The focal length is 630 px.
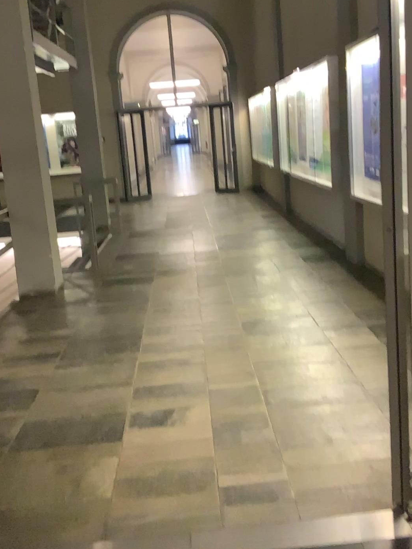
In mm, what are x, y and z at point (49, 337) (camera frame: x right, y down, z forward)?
(-1167, 468, 4751)

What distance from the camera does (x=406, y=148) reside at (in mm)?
2091

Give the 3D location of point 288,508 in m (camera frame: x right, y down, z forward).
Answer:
(0.33, 0.92, 2.52)

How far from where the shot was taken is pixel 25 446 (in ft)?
10.6

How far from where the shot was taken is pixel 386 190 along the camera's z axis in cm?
222

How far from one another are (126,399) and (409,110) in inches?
92.7

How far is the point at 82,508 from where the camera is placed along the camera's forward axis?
264 cm

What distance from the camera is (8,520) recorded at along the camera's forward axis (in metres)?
2.60

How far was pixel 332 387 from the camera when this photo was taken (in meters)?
3.60

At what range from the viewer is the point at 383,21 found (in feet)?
6.79

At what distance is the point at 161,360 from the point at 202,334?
1.57 feet

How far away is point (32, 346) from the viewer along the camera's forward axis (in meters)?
4.63

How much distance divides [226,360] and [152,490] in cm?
147

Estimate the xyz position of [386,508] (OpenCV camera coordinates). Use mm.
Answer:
(701, 909, 2493)

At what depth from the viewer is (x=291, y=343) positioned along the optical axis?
14.1ft
